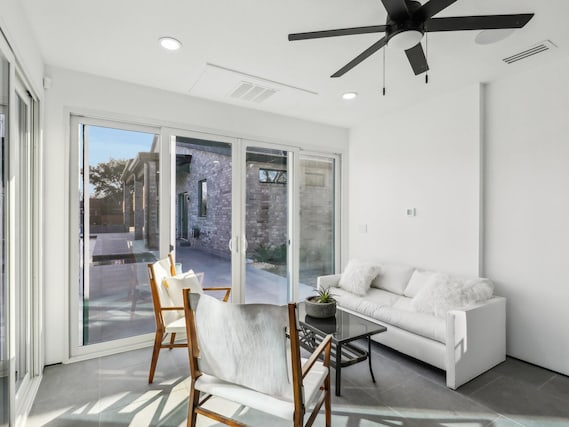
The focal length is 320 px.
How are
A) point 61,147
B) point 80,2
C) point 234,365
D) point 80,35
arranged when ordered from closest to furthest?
point 234,365, point 80,2, point 80,35, point 61,147

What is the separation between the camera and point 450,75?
310cm

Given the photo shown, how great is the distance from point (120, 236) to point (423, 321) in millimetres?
3017

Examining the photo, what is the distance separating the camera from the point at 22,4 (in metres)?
1.97

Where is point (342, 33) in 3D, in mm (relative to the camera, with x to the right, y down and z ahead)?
(334, -1045, 1843)

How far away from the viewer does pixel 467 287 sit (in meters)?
2.96

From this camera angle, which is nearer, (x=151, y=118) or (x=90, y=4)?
(x=90, y=4)

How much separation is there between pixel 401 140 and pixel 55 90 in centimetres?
380

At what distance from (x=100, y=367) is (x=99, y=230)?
4.13 ft

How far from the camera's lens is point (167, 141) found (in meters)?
3.35

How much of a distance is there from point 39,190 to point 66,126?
66 centimetres

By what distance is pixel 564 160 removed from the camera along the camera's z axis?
9.27ft

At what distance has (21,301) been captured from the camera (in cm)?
214

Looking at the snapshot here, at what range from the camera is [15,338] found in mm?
1941

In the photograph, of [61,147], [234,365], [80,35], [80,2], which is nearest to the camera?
[234,365]

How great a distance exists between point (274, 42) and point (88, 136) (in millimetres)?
1991

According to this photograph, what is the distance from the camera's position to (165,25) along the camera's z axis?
2.22 m

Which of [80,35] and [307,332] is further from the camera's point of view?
[307,332]

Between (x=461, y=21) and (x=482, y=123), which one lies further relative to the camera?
(x=482, y=123)

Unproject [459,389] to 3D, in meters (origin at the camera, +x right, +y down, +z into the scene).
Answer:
(1.38, 1.39, 2.55)

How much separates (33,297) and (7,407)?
935mm

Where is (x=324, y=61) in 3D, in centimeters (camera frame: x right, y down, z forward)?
(35, -133, 277)

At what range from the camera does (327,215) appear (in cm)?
476
